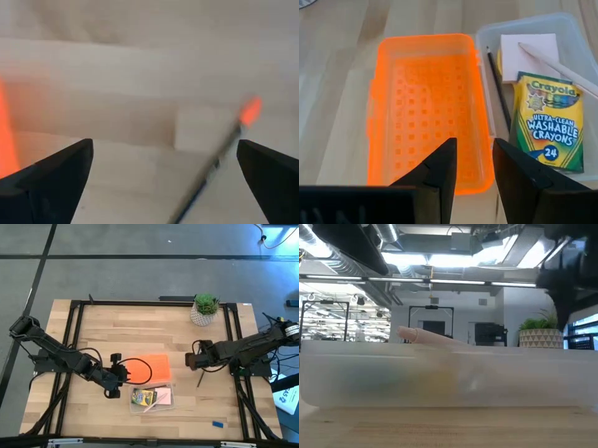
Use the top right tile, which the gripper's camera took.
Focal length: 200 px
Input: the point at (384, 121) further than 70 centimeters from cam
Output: No.
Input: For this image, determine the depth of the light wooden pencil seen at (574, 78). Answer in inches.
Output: About 8.9 inches.
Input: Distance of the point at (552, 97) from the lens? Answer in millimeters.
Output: About 219 millimeters.
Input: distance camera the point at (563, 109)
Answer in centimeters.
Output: About 21.4 centimeters.
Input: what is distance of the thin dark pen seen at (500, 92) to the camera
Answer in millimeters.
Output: About 269 millimeters.
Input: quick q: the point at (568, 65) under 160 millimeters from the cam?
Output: No.
